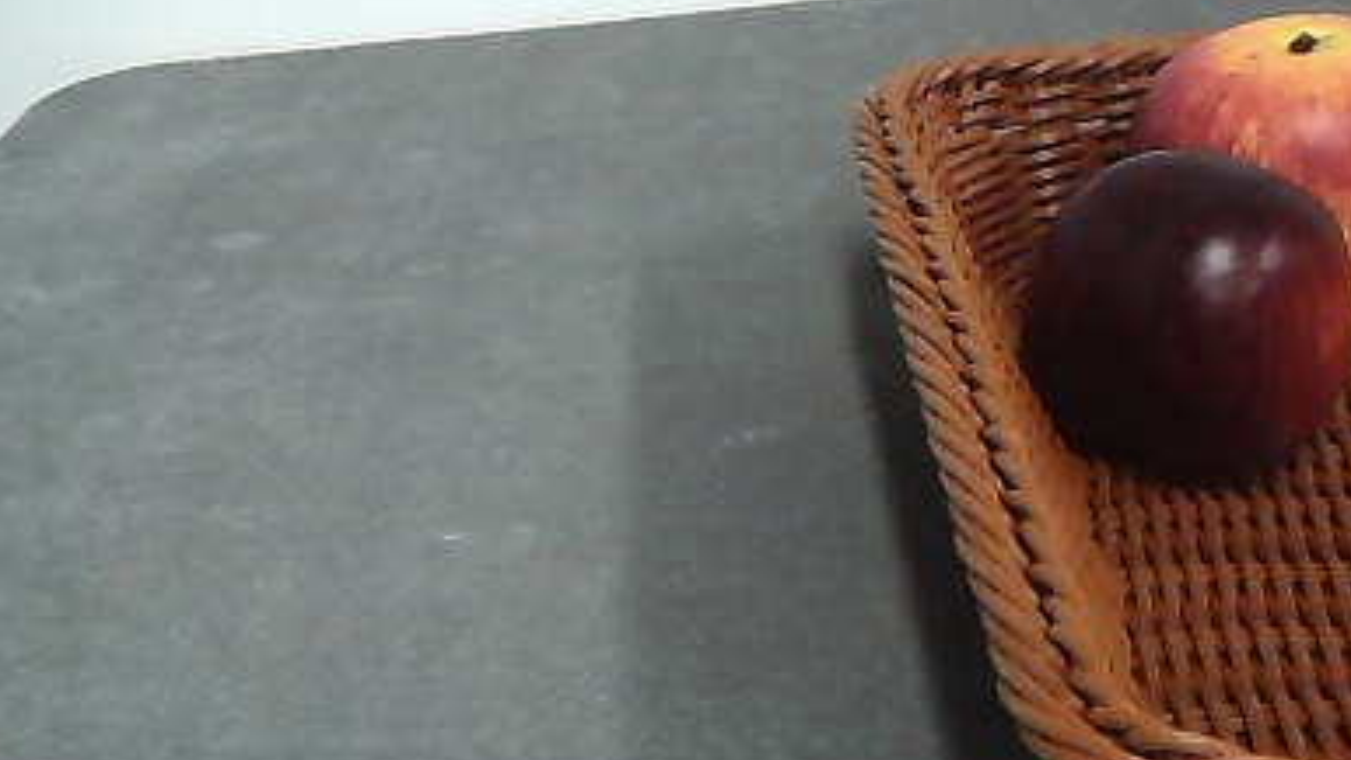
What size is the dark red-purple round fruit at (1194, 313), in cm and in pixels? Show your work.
True span ≈ 6.4 cm
Edges: (1145, 467), (1242, 163)
Apparent span = √((1242 - 1145)² + (467 - 163)²) = 319 px
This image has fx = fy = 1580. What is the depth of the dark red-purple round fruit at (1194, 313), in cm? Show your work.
Depth = focal length × true span / apparent span = 1580 × 6.4 / 319 = 31.7 cm
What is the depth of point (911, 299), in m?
0.33
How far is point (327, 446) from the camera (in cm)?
42.4
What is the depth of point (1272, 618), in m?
0.30
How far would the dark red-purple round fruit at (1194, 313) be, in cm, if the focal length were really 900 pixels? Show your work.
Depth = focal length × true span / apparent span = 900 × 6.4 / 319 = 18.1 cm
